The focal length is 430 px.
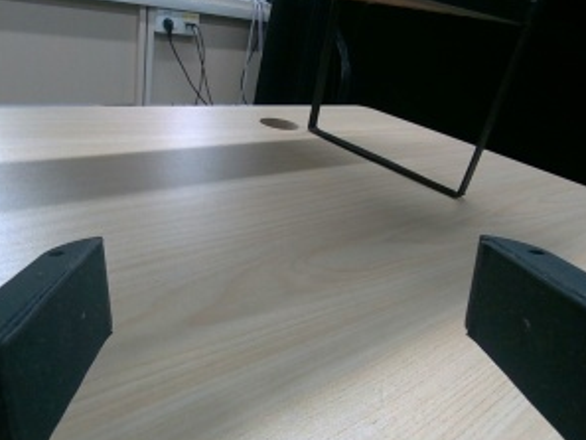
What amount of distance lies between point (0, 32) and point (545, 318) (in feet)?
4.85

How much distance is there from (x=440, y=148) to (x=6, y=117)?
48.6 centimetres

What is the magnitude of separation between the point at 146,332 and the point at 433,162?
15.71 inches

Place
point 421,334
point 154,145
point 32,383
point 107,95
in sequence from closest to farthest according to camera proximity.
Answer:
point 32,383, point 421,334, point 154,145, point 107,95

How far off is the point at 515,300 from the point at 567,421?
22 mm

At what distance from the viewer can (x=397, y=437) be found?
15.7 cm

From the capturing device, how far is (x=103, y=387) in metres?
0.15

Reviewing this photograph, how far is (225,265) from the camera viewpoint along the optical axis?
235mm

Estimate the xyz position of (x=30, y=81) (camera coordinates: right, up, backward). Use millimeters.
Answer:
(-802, 423, -1242)

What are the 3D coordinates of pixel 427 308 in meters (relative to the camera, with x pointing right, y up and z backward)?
(0.071, -0.048, -0.236)

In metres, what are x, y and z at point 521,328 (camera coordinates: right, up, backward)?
(0.044, -0.021, -0.087)

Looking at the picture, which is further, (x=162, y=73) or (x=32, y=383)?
(x=162, y=73)

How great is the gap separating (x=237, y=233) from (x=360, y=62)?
1208 mm

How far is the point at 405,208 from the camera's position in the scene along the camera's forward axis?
0.36 meters

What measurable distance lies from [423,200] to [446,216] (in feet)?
0.09

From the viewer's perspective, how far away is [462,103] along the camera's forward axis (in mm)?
1043

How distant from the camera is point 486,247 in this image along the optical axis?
0.10 meters

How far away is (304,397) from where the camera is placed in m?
0.17

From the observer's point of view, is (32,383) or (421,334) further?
(421,334)

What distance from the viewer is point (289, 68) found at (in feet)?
5.67

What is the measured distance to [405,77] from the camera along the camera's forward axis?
46.86 inches

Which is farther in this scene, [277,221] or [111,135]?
[111,135]

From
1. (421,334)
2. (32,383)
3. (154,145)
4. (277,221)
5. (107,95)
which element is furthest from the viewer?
(107,95)
